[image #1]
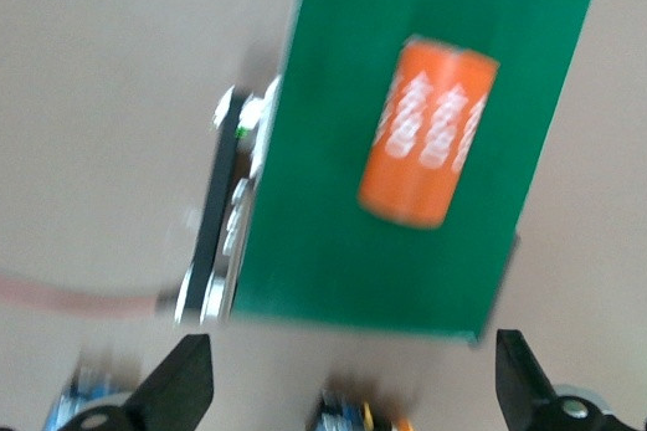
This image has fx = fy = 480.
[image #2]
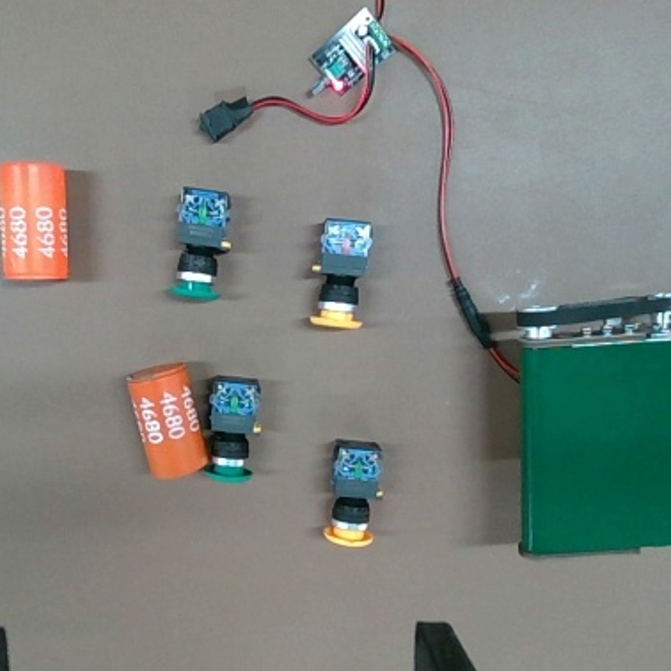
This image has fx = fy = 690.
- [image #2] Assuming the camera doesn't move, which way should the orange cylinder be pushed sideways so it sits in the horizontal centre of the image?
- Right.
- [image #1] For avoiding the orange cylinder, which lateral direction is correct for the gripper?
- Left.
